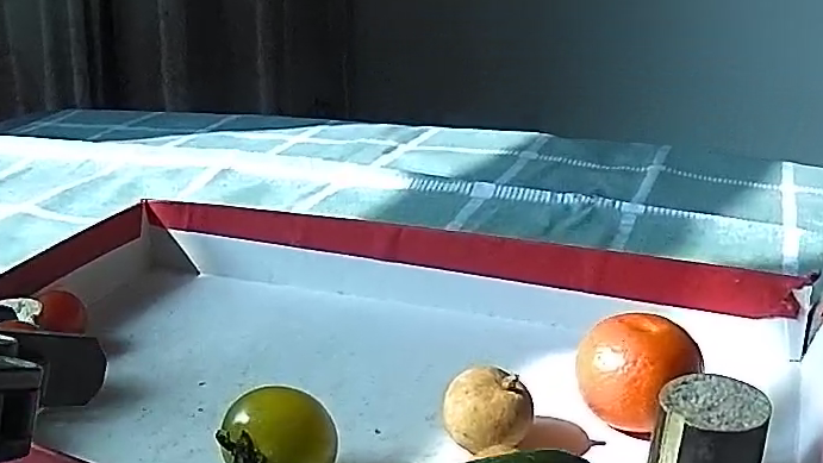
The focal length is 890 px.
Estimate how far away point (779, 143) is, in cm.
112.9
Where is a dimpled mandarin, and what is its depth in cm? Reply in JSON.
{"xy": [638, 371], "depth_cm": 28.6}
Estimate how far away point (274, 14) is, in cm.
131.6
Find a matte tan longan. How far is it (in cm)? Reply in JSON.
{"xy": [486, 407], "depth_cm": 27.6}
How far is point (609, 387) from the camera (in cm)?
29.0
